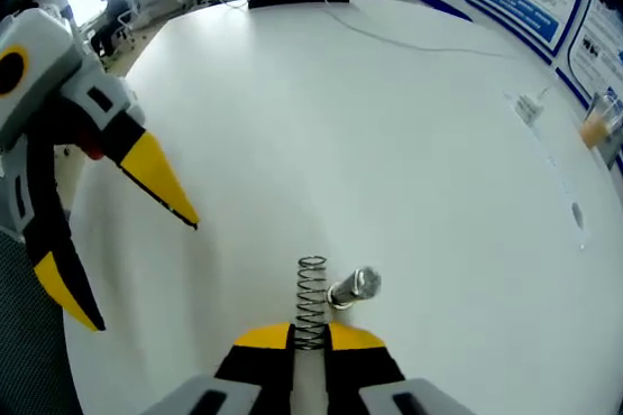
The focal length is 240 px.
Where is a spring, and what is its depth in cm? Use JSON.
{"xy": [310, 325], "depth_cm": 12.3}
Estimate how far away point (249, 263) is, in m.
0.137
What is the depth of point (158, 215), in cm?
14.7
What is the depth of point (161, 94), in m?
0.210
